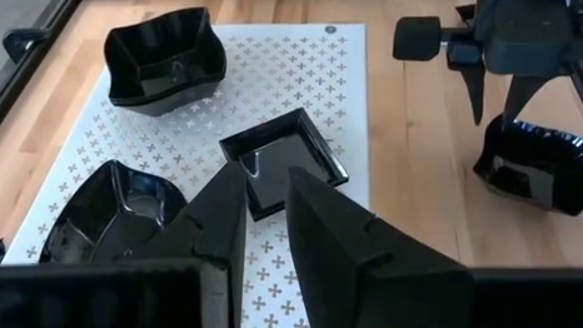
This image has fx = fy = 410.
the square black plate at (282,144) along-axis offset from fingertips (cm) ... 15.5
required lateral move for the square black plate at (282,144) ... right
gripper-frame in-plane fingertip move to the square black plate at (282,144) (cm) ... 2.4 to the right, 6.0 down
